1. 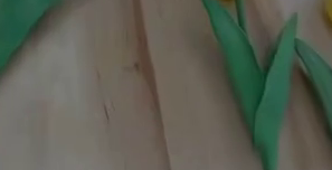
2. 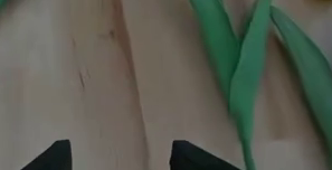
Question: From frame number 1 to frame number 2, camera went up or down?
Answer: down

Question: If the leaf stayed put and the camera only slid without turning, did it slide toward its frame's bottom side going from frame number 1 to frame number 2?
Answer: yes

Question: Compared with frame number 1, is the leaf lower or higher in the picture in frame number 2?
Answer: higher

